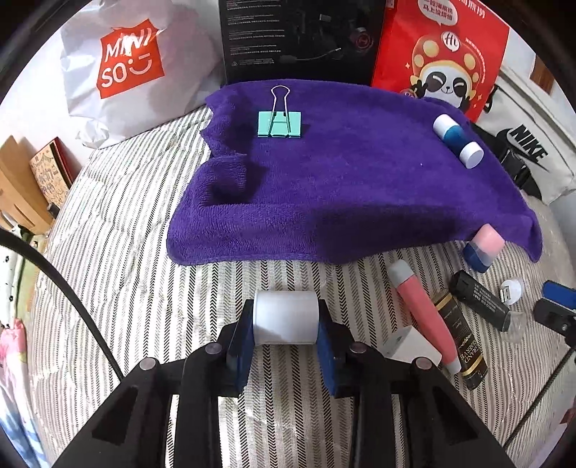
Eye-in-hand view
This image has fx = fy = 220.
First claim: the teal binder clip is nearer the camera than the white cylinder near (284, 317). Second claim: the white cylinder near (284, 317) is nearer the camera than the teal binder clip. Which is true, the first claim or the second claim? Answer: the second claim
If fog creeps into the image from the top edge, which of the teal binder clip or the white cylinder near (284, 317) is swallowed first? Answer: the teal binder clip
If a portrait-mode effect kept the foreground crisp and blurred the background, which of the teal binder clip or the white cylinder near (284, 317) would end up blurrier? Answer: the teal binder clip
